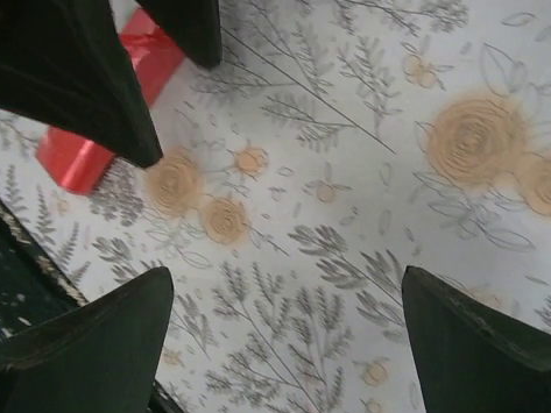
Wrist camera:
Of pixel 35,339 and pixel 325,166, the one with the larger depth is pixel 325,166.
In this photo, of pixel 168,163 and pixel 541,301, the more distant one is pixel 168,163.
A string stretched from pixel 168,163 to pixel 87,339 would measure 20.2 centimetres.
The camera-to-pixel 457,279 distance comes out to 22.1 centimetres.
